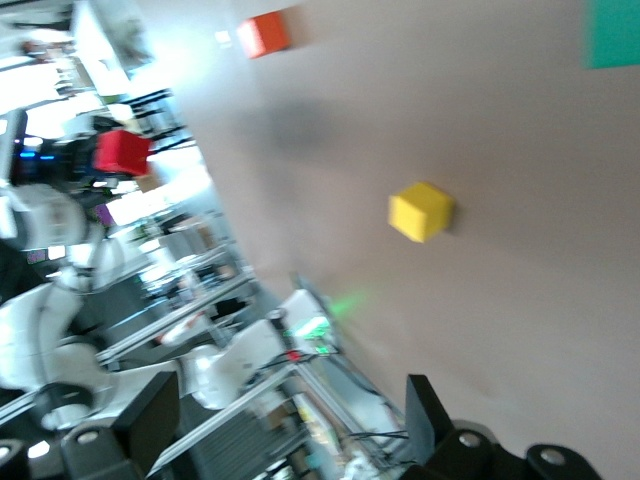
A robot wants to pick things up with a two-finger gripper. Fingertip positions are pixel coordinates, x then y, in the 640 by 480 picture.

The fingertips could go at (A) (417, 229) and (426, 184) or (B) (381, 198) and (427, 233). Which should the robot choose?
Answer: A

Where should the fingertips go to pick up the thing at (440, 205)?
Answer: [[405, 180], [446, 236]]

